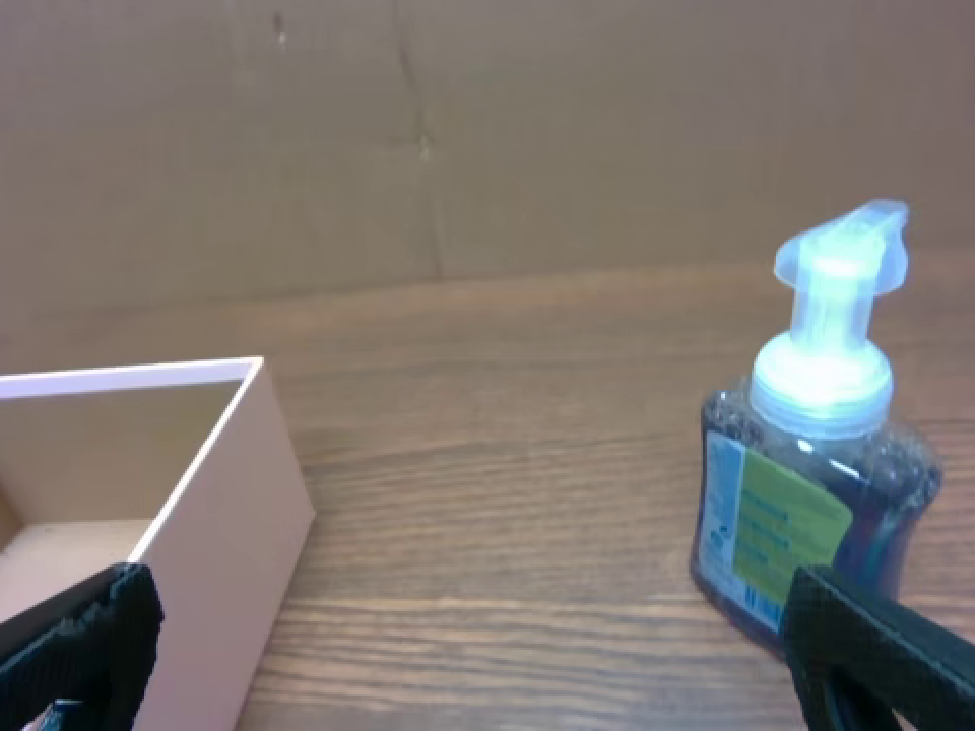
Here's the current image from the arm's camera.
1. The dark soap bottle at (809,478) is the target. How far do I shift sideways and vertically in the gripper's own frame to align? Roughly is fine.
Right 11 cm; down 5 cm
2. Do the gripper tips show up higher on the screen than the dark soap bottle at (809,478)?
No
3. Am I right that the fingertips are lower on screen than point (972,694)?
No
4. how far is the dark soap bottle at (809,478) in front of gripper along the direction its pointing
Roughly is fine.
11 cm
